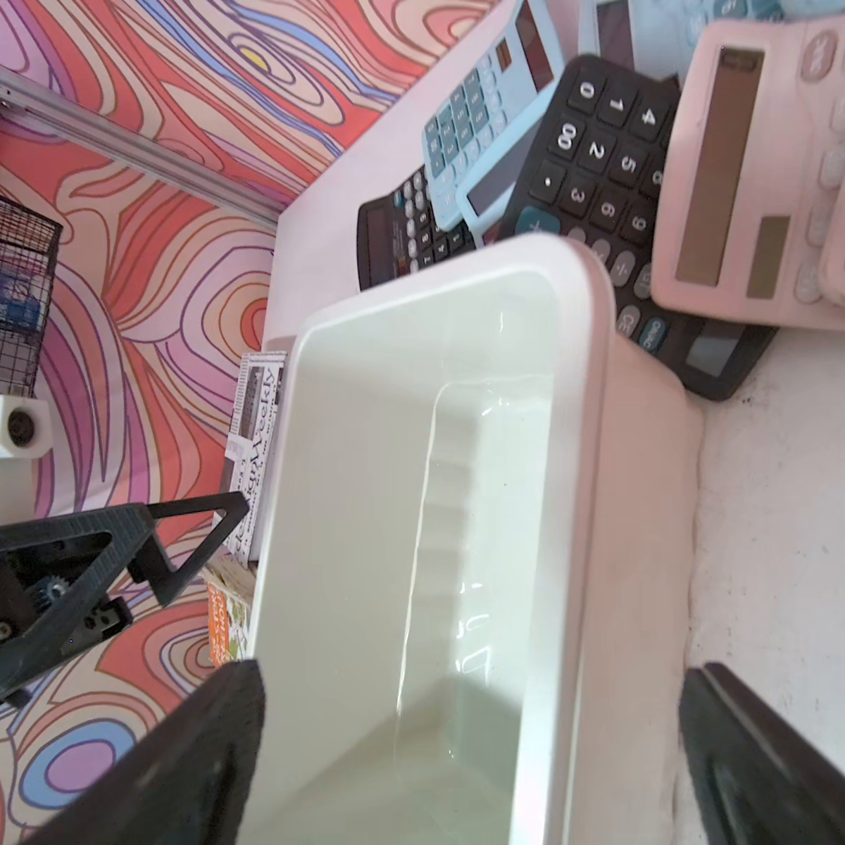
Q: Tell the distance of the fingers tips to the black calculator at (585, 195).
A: 229 millimetres.
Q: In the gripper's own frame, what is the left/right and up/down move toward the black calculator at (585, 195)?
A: 52 millimetres right, then 76 millimetres up.
